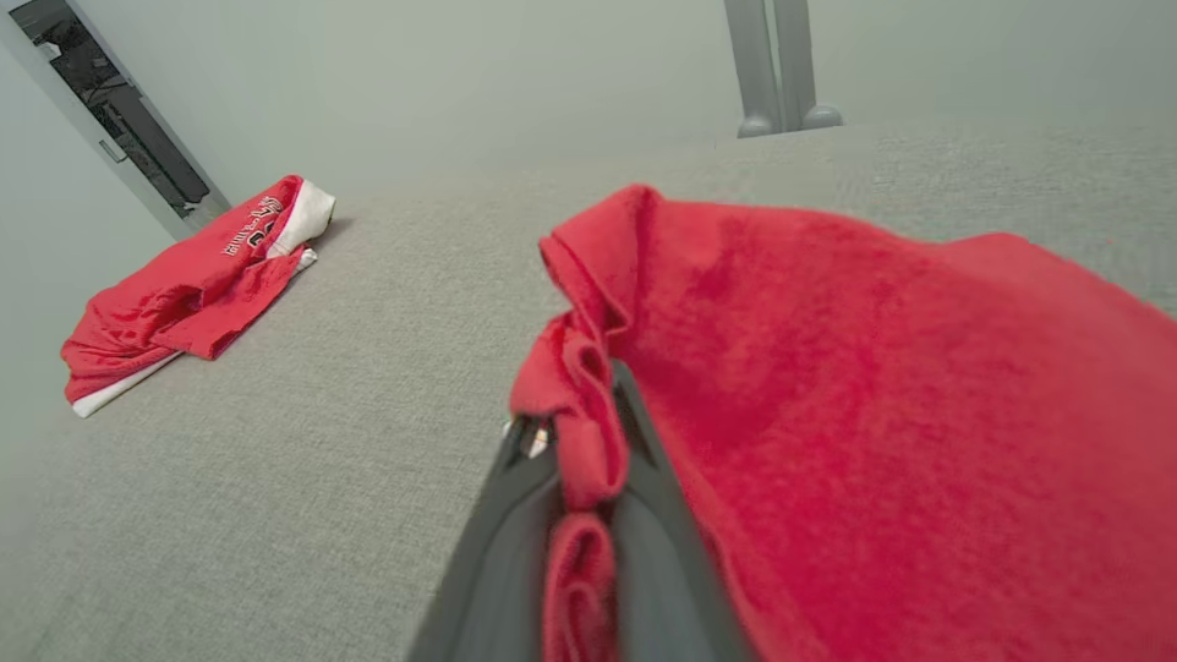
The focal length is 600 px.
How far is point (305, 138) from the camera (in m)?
0.958
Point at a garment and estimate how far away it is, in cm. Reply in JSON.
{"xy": [181, 308], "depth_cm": 43.7}
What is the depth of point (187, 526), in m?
0.286
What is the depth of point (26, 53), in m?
0.743
